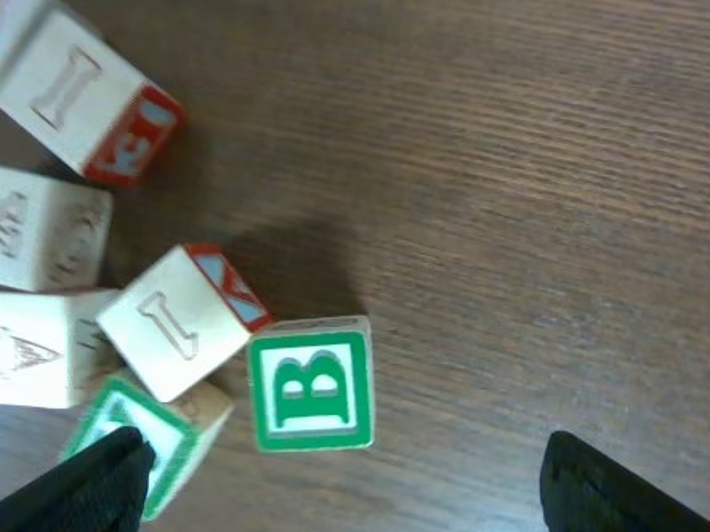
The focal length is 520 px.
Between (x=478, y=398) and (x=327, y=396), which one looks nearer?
(x=327, y=396)

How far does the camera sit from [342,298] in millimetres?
161

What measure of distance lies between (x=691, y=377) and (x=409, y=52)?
12.9 cm

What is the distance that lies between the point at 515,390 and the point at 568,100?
89 mm

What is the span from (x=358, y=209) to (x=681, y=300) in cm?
10.0

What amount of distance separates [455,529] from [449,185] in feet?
0.350

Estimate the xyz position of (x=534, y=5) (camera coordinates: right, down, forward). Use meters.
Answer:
(0.054, -0.078, 0.156)

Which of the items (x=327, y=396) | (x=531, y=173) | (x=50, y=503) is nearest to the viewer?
(x=50, y=503)

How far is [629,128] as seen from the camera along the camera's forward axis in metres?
0.156

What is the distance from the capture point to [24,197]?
0.435ft

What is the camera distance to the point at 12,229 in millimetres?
133

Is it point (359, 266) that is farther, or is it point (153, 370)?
point (359, 266)

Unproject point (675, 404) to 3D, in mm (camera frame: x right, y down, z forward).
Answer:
(96, 42, 157)

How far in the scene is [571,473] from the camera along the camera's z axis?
84 millimetres

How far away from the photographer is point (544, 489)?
0.096 meters

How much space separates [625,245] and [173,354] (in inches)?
5.23

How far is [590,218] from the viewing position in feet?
0.515

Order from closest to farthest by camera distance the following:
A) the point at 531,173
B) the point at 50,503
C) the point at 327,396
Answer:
the point at 50,503 → the point at 327,396 → the point at 531,173

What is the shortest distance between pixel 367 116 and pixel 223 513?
134 mm

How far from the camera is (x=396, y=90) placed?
15.9cm

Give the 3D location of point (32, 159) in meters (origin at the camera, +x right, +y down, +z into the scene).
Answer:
(-0.104, -0.034, 0.164)

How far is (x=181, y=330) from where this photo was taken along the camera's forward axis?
132 mm
